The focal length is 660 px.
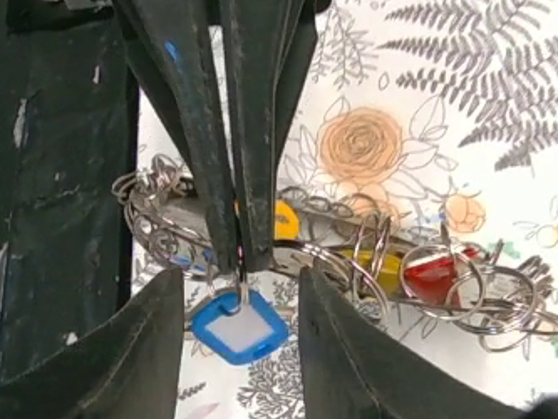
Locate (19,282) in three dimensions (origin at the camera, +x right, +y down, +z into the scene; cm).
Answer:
(-13.1, 3.7, 32.6)

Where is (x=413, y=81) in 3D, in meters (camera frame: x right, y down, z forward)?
(0.064, -0.062, 0.319)

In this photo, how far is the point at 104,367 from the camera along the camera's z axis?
0.287ft

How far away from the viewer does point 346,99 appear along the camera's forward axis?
323 millimetres

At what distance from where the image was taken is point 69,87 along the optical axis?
368 mm

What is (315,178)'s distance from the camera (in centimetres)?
31.1

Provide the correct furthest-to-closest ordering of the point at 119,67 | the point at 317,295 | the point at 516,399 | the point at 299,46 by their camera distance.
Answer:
the point at 119,67
the point at 516,399
the point at 299,46
the point at 317,295

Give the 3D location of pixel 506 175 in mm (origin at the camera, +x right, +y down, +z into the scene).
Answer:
(99, -15, 292)

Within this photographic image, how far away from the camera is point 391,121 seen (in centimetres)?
31.4

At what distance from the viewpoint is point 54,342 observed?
31.1 cm

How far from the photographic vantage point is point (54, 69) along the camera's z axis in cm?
37.5

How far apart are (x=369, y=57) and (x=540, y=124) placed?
0.284 feet

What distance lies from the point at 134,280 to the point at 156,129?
0.267 feet

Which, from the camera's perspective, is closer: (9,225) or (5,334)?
(5,334)

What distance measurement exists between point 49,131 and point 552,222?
25.8 centimetres

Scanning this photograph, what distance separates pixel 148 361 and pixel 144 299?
2.3 centimetres

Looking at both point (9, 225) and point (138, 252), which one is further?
point (9, 225)

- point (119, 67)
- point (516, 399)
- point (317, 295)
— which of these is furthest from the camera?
point (119, 67)

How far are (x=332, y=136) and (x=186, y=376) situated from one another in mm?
130

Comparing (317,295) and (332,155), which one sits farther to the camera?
(332,155)

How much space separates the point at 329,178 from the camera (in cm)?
31.0

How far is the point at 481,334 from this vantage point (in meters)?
0.27

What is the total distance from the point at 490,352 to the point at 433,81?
0.13m
